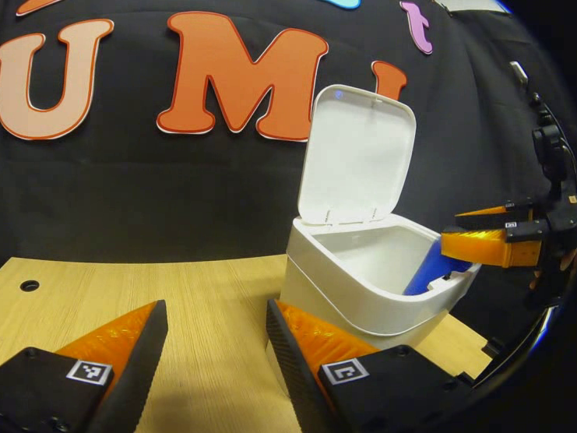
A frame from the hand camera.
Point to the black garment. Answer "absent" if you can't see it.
absent
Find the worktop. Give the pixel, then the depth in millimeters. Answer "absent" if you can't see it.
(200,294), 498 millimeters
